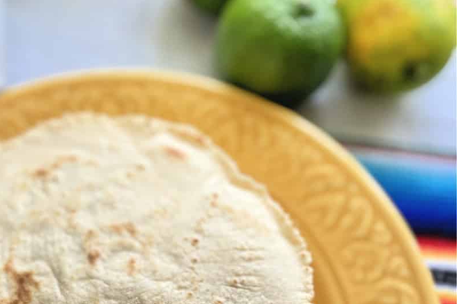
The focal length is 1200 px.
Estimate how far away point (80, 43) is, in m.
0.585
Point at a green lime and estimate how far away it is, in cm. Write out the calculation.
Position in the image: (279, 38)
Edges: (218, 65), (338, 12)
Size in pixels = sqrt((338 - 218)^2 + (65 - 12)^2) = 131 px
Actual size: about 5.6 cm
Distance from the camera = focal length * actual size / size in pixels = 1200 * 5.6 / 131 = 51.3 cm
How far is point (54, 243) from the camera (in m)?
0.446
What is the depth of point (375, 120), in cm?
55.4
